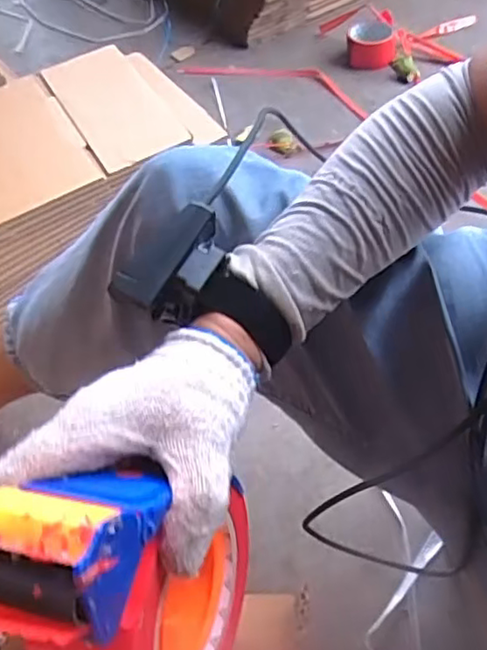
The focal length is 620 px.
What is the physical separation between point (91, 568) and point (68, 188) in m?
0.608

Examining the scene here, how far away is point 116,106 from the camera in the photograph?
0.842 metres

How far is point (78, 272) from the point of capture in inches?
20.57

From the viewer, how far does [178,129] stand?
2.757 ft

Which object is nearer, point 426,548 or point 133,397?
point 133,397

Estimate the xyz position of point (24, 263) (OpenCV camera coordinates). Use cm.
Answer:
(-26.5, -7.6, 77.2)

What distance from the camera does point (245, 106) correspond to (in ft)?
3.345

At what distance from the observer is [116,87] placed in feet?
2.800

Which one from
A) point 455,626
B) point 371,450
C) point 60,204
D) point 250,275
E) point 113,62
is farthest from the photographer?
point 113,62

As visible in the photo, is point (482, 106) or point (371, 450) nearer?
point (482, 106)

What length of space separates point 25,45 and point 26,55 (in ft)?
0.079

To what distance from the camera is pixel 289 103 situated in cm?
99.4

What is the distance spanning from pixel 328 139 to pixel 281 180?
57.5 centimetres

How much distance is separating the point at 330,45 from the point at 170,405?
0.979 m

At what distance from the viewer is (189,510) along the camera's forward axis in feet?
0.886

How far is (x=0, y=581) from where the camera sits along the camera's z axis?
0.756 feet

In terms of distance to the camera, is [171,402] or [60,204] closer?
[171,402]

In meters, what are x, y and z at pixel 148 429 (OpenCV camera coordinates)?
(-0.043, 0.047, 0.294)

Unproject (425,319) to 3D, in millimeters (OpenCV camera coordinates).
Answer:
(126, -4, 427)

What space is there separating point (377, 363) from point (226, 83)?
0.764 meters

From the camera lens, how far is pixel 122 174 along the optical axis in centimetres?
76.7

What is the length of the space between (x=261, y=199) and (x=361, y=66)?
75.8cm

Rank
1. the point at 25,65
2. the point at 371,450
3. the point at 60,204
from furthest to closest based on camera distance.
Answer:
the point at 25,65, the point at 60,204, the point at 371,450
